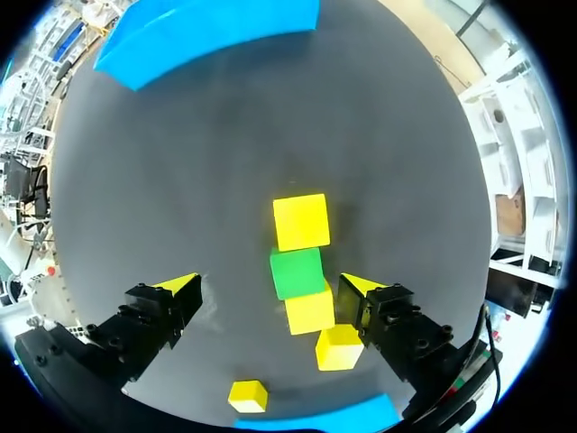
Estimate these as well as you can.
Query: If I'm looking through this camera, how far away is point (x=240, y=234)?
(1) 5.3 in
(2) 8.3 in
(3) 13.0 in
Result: (1) 5.3 in
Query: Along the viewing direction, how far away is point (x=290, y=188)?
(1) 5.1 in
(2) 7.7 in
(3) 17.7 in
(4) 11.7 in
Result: (1) 5.1 in
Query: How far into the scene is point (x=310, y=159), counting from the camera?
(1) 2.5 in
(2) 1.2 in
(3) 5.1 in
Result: (3) 5.1 in
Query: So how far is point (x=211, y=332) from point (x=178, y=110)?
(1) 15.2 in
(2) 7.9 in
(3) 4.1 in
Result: (2) 7.9 in
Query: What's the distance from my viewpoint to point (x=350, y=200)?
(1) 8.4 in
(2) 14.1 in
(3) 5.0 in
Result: (3) 5.0 in
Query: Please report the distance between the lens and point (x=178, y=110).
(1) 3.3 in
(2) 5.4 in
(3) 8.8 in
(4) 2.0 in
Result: (2) 5.4 in
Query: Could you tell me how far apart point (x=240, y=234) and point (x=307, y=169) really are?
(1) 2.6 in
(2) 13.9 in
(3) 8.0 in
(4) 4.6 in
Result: (1) 2.6 in
